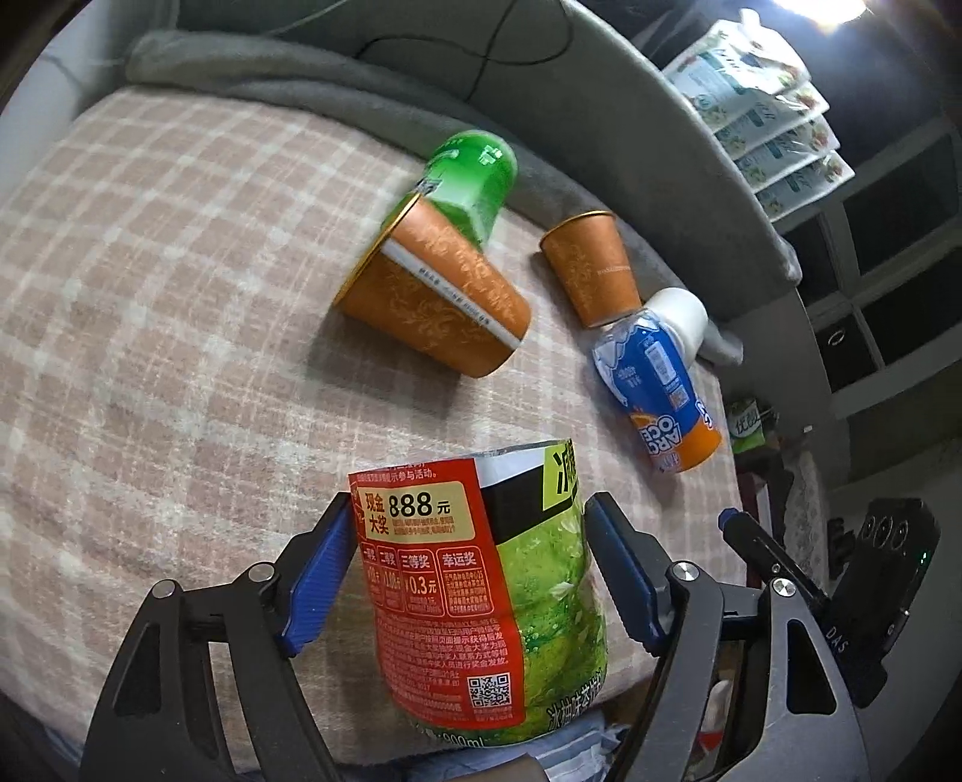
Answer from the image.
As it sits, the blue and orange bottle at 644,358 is 2.7 inches tall.
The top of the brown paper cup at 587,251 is 2.6 inches above the bed.
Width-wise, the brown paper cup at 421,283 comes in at 2.1 inches.
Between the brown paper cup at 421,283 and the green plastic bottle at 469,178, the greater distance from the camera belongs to the green plastic bottle.
